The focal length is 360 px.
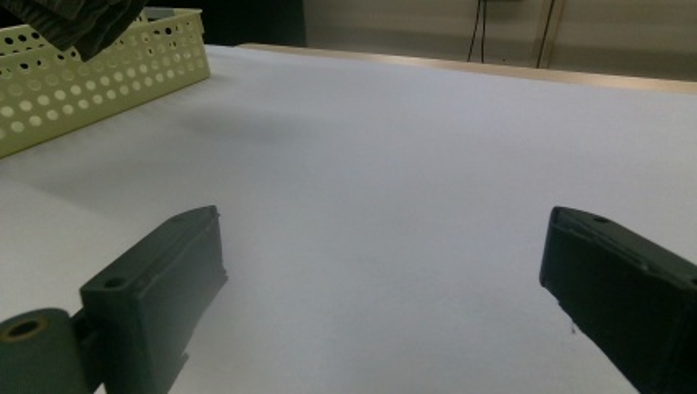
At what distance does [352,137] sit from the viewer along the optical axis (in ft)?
1.023

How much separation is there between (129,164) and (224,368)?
9.01 inches

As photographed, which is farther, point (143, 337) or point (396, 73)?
point (396, 73)

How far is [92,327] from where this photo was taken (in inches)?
2.37

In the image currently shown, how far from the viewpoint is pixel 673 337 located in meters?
0.055

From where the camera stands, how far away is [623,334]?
0.063 metres

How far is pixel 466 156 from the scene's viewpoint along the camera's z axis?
270 millimetres

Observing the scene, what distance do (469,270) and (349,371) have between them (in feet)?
0.264

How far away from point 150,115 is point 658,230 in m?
0.451

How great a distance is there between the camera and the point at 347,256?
200 mm

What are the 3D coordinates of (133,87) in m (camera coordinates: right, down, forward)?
(-0.244, -0.124, 0.404)

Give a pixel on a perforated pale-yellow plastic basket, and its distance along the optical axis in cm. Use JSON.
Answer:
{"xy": [74, 74], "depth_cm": 35.4}

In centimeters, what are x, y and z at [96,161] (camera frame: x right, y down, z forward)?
(-22.6, -3.1, 31.8)

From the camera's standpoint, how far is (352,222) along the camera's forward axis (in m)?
0.223

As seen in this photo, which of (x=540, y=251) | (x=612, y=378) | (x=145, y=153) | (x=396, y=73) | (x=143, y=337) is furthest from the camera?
(x=396, y=73)

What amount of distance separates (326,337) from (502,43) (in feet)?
4.786

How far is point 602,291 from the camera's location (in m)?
0.066

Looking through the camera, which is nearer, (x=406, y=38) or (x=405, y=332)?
(x=405, y=332)
